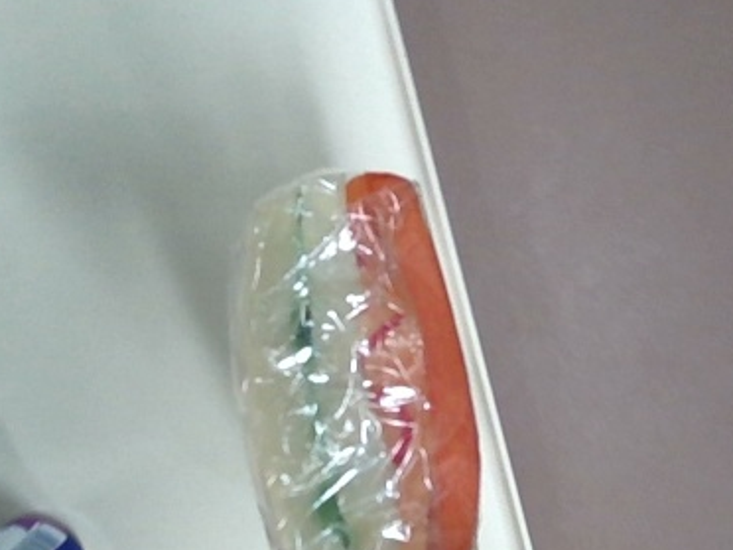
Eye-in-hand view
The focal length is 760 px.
**Does pixel <125, 219> or the sandwich seen at <355, 422> sit farther from the camera?**
From the camera's viewpoint, the farther of pixel <125, 219> and the sandwich seen at <355, 422> is pixel <125, 219>.

**From the camera, how far is pixel <534, 481>?**
From the viewpoint of this photo, pixel <534, 481> is 35.4 cm away.

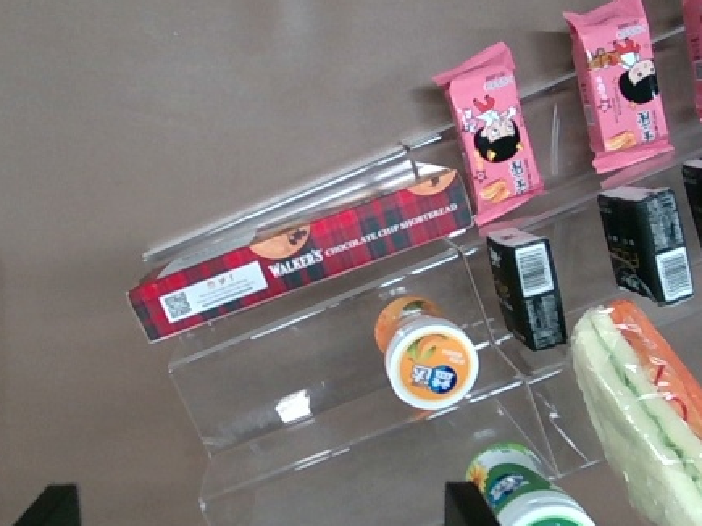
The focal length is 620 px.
**Does the orange-lidded cup seen at <431, 355> or pixel <689, 217> sit farther from the camera?**
From the camera's viewpoint, the farther of the orange-lidded cup seen at <431, 355> and pixel <689, 217> is pixel <689, 217>.

**From the camera, how far is the green-lidded cup seen at <538, 513>?**
From the viewpoint of this photo, the green-lidded cup seen at <538, 513> is 33.2 cm away.

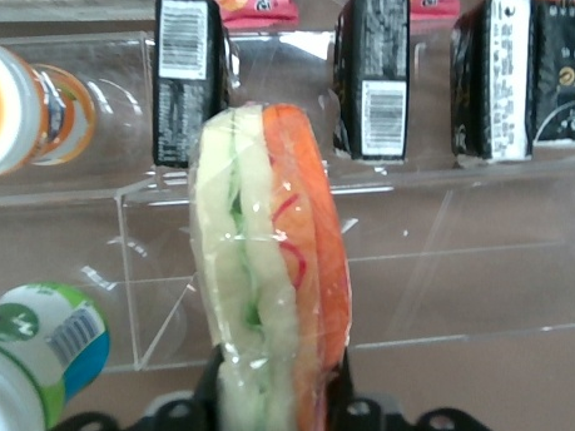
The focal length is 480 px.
**Does pixel <13, 221> or the sandwich seen at <269, 277> sit farther from the camera?**
From the camera's viewpoint, the farther of pixel <13, 221> and the sandwich seen at <269, 277> is pixel <13, 221>.

**From the camera, how far is pixel <301, 391>?**
From the viewpoint of this photo, pixel <301, 391> is 12.4 cm away.

